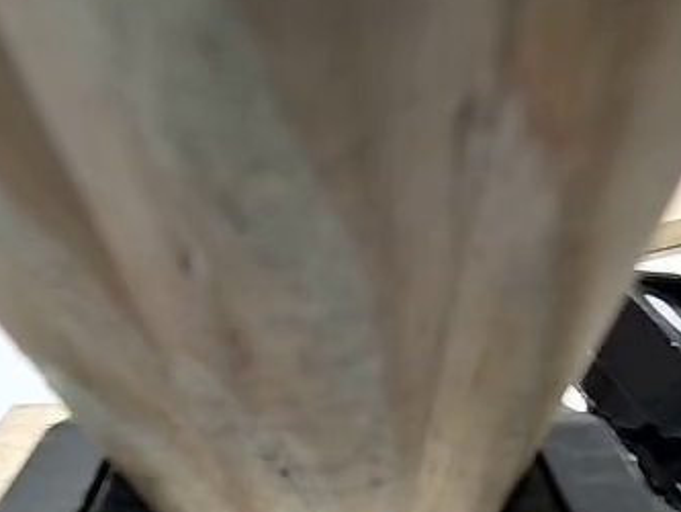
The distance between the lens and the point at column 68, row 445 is 65 mm.
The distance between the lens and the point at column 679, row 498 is 175 mm.
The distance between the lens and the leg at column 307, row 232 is 47 mm.
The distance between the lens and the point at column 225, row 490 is 64 mm.
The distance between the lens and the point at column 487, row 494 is 66 mm.
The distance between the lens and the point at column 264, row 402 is 58 mm.
